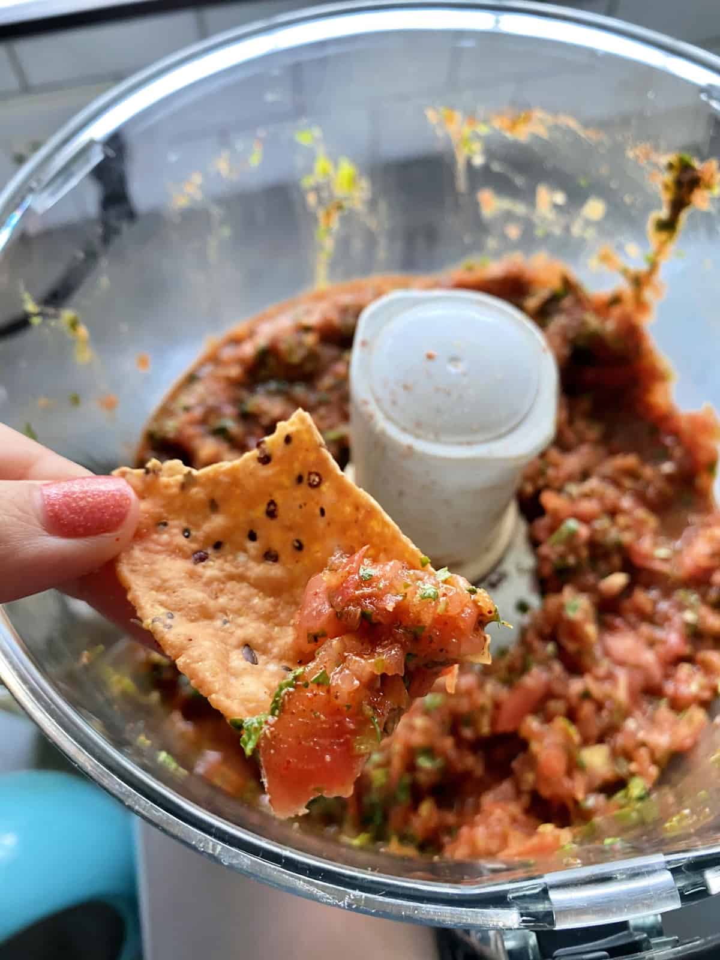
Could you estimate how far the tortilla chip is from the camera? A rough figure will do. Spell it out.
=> seven inches
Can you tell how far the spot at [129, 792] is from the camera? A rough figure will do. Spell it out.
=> six inches
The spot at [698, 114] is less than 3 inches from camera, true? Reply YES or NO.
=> NO
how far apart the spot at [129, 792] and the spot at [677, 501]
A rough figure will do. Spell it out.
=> five inches
